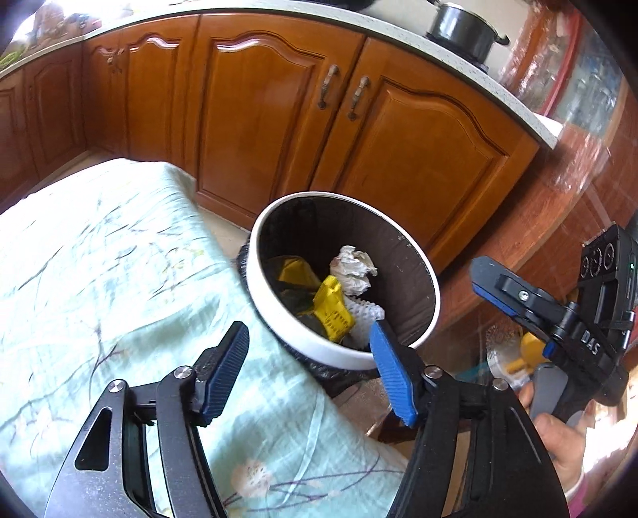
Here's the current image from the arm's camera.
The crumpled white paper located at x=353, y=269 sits 11.5 inches from the camera.
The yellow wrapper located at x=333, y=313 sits 8.4 inches from the camera.
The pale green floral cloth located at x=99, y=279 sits 6.5 inches from the camera.
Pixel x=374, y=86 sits 16.1 inches from the camera.
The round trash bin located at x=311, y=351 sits 6.8 inches from the camera.
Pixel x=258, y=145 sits 23.8 inches from the camera.
